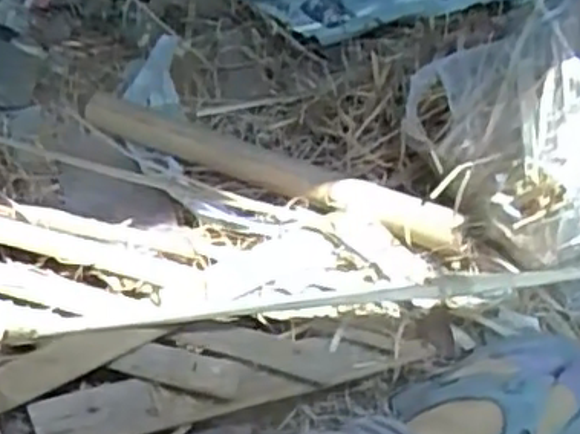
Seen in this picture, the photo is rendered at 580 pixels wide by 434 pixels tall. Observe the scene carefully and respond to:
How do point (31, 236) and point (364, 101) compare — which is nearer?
point (31, 236)

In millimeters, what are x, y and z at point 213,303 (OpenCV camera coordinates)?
(-67, 74, 737)

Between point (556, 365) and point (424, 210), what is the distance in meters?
0.20

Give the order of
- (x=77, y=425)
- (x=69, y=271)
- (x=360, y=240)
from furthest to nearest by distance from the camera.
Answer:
(x=360, y=240) > (x=69, y=271) > (x=77, y=425)

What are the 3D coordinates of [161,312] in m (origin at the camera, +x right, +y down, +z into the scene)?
(-0.109, 0.080, 0.715)

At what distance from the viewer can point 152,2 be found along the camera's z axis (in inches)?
48.31

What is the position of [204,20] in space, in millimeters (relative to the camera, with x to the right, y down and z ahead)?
(-123, -281, 1206)

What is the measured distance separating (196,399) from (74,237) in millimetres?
201

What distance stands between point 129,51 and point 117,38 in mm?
35

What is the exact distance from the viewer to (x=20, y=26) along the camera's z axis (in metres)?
1.14

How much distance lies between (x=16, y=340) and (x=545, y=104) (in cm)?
51.3

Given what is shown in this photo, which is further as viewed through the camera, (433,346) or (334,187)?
(334,187)

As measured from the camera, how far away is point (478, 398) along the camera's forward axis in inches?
27.66

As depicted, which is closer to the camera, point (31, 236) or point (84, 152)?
point (31, 236)

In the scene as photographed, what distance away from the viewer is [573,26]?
31.93 inches

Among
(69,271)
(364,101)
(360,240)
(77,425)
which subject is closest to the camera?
(77,425)

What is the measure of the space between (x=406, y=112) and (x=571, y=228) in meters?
0.22

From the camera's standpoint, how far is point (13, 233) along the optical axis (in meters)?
0.78

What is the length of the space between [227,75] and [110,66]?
0.15 meters

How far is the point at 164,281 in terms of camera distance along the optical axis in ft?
2.53

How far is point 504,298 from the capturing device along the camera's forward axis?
0.82 meters

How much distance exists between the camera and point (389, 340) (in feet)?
2.58

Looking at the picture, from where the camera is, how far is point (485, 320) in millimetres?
828
